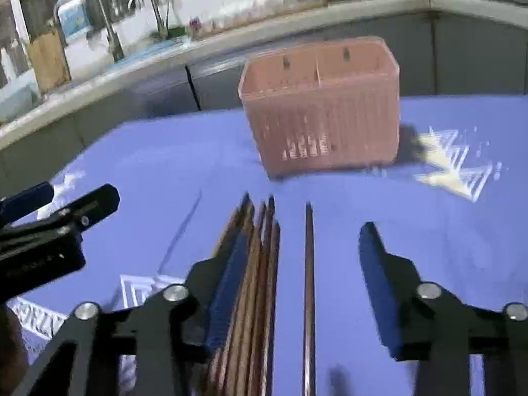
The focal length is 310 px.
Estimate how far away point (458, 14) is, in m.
0.73
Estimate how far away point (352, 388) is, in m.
0.16
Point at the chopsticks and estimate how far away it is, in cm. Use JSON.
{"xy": [259, 297], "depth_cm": 22.5}
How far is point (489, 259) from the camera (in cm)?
20.9
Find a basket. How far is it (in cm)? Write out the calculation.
Position in the image: (325, 112)
Opposite edges: (246, 115), (399, 97)
Span in pixels = √((399 − 246)² + (115 − 97)²) = 154 px
Physical span ≈ 15.8 cm
Distance from the camera = focal length × physical span / span in pixels = 310 × 15.8 / 154 = 31.8 cm
